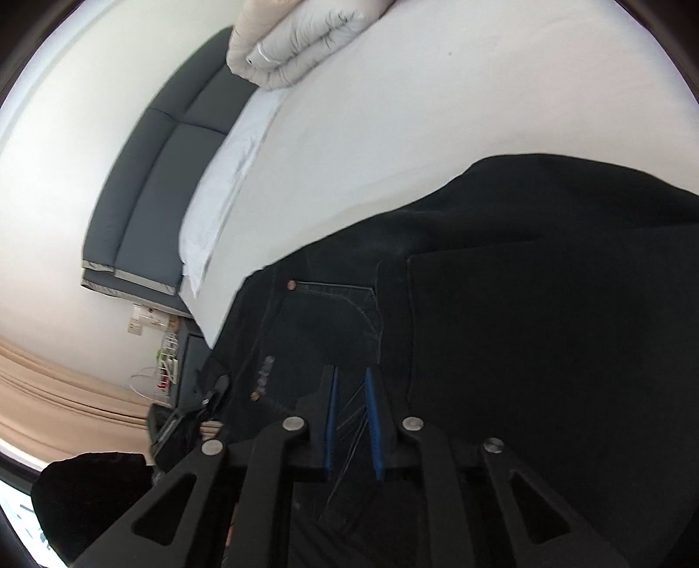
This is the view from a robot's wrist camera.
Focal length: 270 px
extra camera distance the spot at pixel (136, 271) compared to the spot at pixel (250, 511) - 126 centimeters
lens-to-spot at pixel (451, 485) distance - 6 centimeters
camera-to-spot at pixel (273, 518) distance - 5 centimeters
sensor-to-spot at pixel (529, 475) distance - 5 centimeters
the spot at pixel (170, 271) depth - 141 centimeters
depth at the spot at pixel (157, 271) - 137 centimeters
